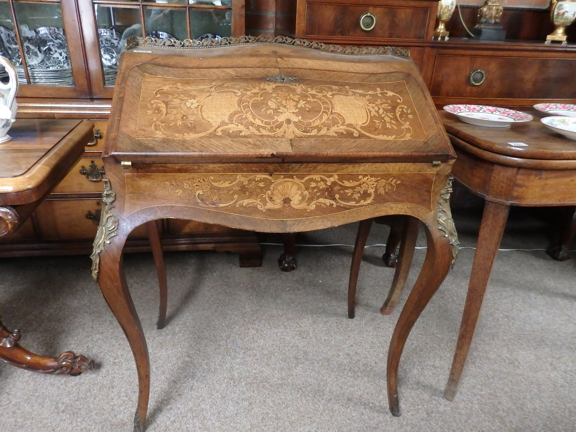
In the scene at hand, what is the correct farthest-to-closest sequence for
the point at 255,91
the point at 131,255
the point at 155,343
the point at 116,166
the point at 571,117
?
the point at 131,255 → the point at 155,343 → the point at 571,117 → the point at 255,91 → the point at 116,166

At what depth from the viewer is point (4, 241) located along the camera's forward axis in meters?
1.73

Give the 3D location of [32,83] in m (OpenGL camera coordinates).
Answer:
(-0.99, 0.51, -1.58)

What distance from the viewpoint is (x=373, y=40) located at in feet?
5.09

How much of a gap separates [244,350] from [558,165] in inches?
44.1

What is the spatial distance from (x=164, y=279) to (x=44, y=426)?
0.55 m

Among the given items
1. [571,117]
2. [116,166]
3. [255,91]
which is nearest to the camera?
[116,166]

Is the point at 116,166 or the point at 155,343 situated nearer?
the point at 116,166

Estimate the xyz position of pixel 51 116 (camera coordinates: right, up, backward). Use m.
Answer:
(-0.92, 0.38, -1.57)

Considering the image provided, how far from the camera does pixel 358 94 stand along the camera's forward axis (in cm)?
106

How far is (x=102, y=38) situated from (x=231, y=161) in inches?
43.2

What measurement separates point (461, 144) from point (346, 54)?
0.42m

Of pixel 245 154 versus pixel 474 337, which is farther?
pixel 474 337

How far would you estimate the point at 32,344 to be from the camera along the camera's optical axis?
1.44 metres

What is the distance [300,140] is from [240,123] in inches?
5.8

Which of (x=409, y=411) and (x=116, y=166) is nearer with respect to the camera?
(x=116, y=166)

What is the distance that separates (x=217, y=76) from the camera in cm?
104

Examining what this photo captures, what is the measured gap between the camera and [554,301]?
1.81 meters

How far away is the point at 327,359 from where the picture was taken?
56.7 inches

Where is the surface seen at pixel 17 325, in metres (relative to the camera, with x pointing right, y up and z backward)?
(-1.01, -0.41, -1.52)

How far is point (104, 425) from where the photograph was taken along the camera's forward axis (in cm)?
117

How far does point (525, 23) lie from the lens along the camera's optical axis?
2029 millimetres

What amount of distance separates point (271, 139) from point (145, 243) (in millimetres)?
1114
